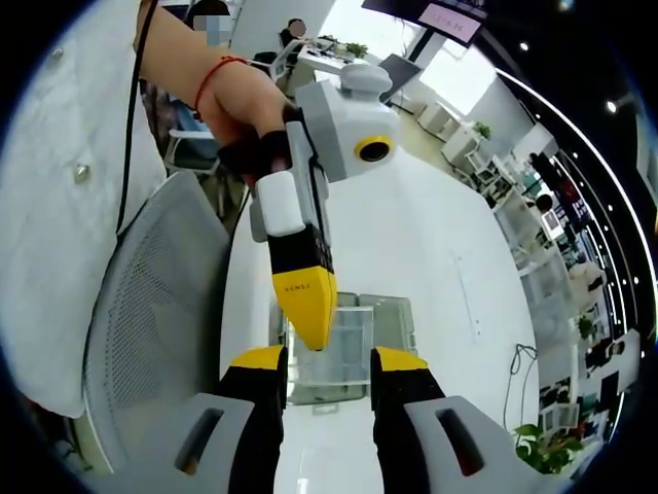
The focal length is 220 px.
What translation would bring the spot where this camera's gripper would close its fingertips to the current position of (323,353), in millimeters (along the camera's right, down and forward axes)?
(-14, 92, 179)

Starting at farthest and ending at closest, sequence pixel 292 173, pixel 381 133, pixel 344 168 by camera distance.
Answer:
1. pixel 344 168
2. pixel 381 133
3. pixel 292 173

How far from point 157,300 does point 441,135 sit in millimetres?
5237

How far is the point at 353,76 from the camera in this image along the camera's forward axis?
0.109 metres

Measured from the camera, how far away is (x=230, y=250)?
34.0cm

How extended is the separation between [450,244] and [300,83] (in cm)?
272.0

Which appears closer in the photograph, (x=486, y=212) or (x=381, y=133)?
(x=381, y=133)

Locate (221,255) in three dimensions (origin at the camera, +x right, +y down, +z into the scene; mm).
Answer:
(-175, 6, 321)

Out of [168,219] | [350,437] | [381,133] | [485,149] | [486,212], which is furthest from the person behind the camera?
[485,149]

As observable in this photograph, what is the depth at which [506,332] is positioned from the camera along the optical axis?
0.520 m

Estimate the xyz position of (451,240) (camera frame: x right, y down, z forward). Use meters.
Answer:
(0.384, -0.036, 0.609)

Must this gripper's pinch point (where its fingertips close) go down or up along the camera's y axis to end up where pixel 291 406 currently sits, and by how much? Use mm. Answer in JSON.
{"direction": "down", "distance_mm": 156}

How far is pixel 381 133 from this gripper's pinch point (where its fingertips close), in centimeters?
14.4

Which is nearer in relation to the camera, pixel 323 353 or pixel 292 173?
pixel 292 173

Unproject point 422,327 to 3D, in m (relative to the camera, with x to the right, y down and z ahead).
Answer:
(0.190, 0.156, 0.401)

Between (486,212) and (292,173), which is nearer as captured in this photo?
(292,173)

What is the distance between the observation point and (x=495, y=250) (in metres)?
0.742

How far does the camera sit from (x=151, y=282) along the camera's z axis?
0.601 feet

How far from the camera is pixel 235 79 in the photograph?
112 mm

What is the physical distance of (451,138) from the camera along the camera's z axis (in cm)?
308.3

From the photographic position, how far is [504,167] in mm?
2642

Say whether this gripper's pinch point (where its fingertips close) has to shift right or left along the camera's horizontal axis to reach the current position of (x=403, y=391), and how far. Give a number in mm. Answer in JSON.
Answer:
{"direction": "right", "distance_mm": 23}

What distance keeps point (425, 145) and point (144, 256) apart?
3.995 metres

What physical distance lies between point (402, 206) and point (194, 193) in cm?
51.3

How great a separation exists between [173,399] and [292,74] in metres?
3.192

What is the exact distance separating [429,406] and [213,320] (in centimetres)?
31.6

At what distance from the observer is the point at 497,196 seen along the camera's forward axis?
2912 mm
